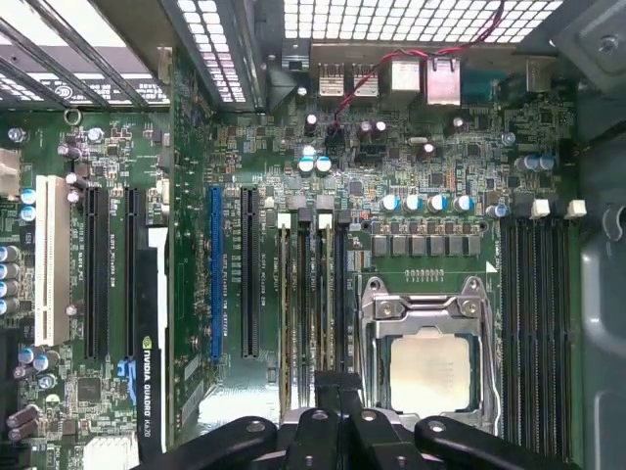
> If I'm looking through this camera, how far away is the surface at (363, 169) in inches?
8.5
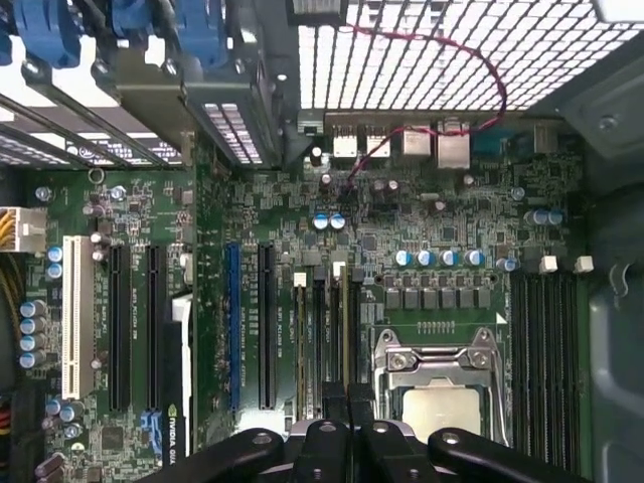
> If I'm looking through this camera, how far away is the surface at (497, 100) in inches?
7.1
